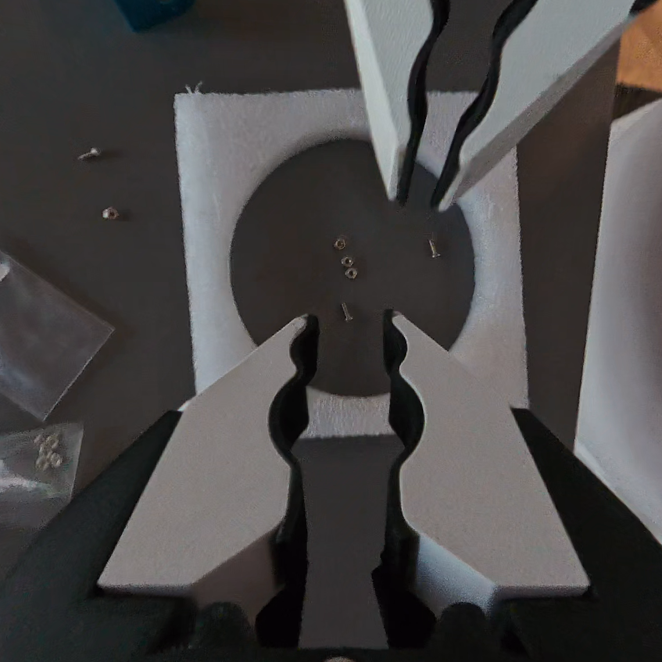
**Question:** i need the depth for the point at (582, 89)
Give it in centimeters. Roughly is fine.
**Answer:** In this image, the depth of the point at (582, 89) is roughly 18 cm.

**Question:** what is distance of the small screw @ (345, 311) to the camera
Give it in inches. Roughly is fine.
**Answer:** The distance between the lens and the small screw @ (345, 311) is 7 in.

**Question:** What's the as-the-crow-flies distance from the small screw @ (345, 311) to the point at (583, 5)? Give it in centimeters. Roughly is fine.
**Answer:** The distance from the small screw @ (345, 311) to the point at (583, 5) is 11 cm.

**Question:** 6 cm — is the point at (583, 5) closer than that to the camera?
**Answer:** Nope

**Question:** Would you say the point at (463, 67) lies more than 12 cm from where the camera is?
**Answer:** Yep

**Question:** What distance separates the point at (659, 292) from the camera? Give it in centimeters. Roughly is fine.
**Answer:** The estimated depth of the point at (659, 292) from the camera is 22 cm.

